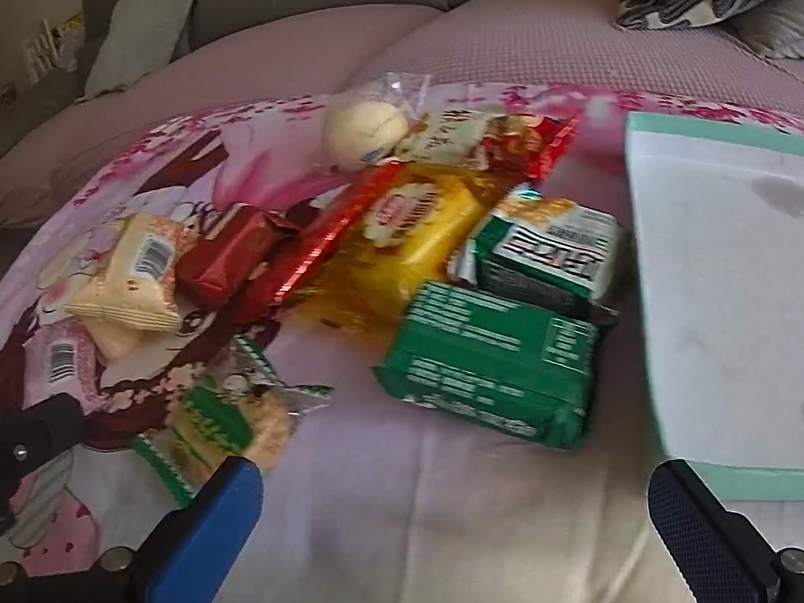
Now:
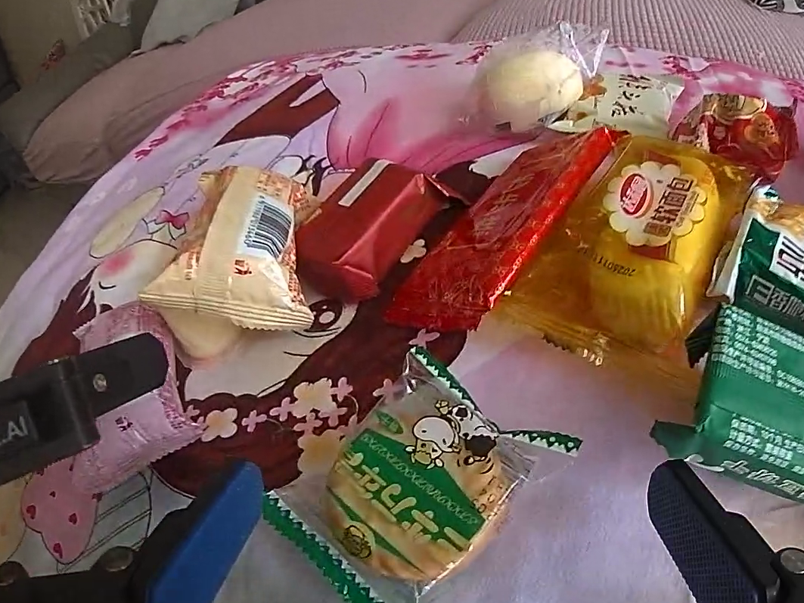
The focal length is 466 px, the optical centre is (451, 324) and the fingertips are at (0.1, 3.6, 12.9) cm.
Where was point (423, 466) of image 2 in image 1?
[225, 406]
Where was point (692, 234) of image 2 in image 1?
[422, 233]
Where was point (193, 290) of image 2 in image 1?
[100, 302]
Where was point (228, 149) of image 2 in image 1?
[142, 199]
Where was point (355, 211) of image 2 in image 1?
[216, 243]
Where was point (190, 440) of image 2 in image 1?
[97, 409]
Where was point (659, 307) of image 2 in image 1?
[392, 290]
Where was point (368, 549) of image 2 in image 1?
[187, 460]
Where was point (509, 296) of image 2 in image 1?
[307, 296]
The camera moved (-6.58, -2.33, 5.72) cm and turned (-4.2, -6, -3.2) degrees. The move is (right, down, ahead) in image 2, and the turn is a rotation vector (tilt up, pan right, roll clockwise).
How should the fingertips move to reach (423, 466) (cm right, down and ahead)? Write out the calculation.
Match in image 1: (225, 406)
Lens distortion: too large to triangulate
Estimated depth ≈ 12.0 cm
Right of the camera ≈ -0.8 cm
Down from the camera ≈ 3.8 cm
Offset = (right, down, depth) - fingertips = (-0.8, 3.8, 12.0) - (0.1, 3.6, 12.9) = (-0.9, 0.2, -0.9) cm
Between the fingers? yes
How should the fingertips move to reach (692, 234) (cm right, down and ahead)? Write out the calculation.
Match in image 1: (422, 233)
Lens distortion: too large to triangulate
Estimated depth ≈ 13.4 cm
Right of the camera ≈ 7.8 cm
Down from the camera ≈ -2.9 cm
Offset = (right, down, depth) - fingertips = (7.8, -2.9, 13.4) - (0.1, 3.6, 12.9) = (7.7, -6.5, 0.5) cm
Between the fingers? no
